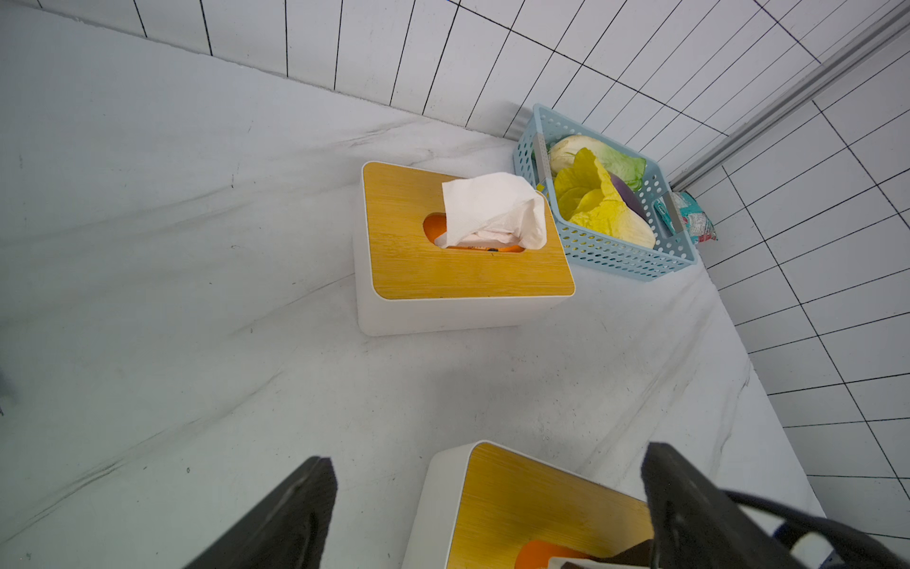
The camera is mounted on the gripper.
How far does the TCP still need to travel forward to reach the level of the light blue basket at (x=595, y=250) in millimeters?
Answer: 369
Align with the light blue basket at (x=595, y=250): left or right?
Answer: right
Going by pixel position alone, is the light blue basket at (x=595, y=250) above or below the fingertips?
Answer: Above
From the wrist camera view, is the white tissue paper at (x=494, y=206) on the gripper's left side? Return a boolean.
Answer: False
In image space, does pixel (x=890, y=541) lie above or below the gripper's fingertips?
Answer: Below
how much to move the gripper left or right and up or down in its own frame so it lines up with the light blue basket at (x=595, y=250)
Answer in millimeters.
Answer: right 178, down 76
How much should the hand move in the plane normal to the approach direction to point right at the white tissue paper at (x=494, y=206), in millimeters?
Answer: right 19, up 25
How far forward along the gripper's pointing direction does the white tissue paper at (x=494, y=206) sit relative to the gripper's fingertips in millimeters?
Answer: 194
